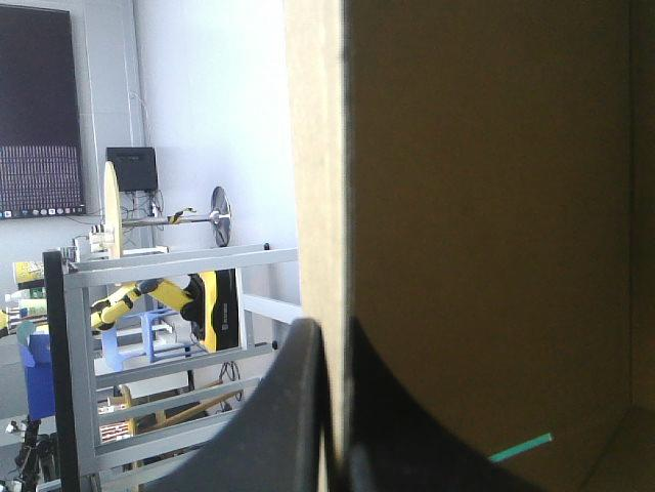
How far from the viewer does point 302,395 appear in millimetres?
83

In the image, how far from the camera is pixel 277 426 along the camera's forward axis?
0.074 metres

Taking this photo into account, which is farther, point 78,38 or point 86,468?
point 78,38

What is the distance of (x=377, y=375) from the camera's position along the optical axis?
3.48 inches

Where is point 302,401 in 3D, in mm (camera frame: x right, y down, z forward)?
(-3, 29, 81)

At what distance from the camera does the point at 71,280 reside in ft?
3.660

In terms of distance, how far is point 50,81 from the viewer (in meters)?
4.026

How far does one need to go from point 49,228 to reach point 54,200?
0.723 ft

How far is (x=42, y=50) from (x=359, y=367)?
469.5 centimetres

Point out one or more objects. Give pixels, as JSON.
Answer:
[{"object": "board", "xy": [482, 224]}]

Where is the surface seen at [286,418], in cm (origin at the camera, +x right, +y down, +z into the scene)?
(-0.6, 3.0, 7.6)

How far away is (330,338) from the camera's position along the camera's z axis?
9.9 centimetres

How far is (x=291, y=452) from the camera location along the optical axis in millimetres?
67

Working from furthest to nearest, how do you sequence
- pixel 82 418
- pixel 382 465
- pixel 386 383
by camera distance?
pixel 82 418 → pixel 386 383 → pixel 382 465

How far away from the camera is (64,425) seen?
3.474 ft

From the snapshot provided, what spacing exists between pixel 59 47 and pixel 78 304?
12.074 feet

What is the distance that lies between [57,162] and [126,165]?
0.504 meters

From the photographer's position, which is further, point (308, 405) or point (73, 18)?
point (73, 18)
